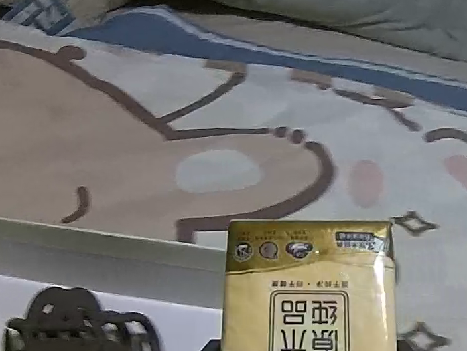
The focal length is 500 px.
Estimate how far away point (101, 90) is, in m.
0.386
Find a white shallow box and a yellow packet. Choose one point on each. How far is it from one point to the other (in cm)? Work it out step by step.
White shallow box: at (2, 262), depth ≈ 26.3 cm
Yellow packet: at (308, 322), depth ≈ 13.9 cm
Offset across the image ≈ 18.8 cm
Depth offset = 26.3 − 13.9 = 12.4 cm
Distance = √(offset across the image² + depth offset²) = √(18.8² + 12.4²) = 22.5 cm
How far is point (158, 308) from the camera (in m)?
0.285
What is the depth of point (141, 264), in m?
0.270
